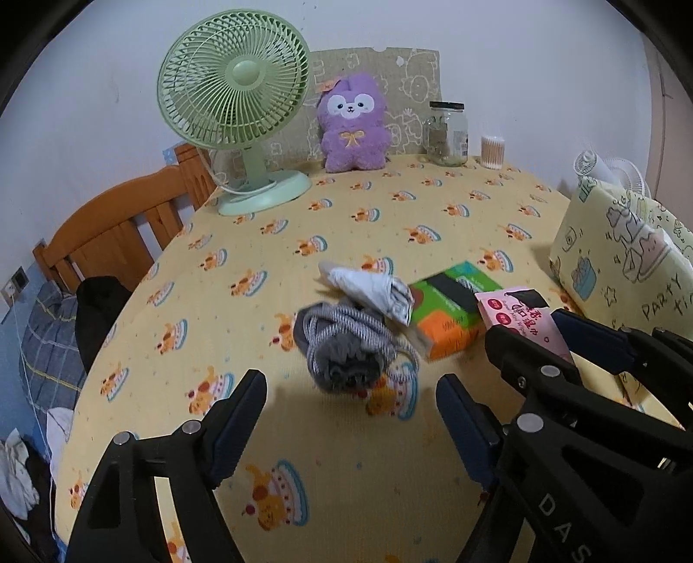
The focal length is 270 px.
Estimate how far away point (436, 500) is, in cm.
9.6
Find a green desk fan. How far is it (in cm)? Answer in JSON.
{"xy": [244, 94], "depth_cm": 23.1}
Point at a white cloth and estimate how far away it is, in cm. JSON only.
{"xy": [383, 292], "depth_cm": 13.8}
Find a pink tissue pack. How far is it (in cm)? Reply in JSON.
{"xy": [499, 307], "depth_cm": 12.2}
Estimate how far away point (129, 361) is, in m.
0.177
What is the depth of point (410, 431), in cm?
12.6
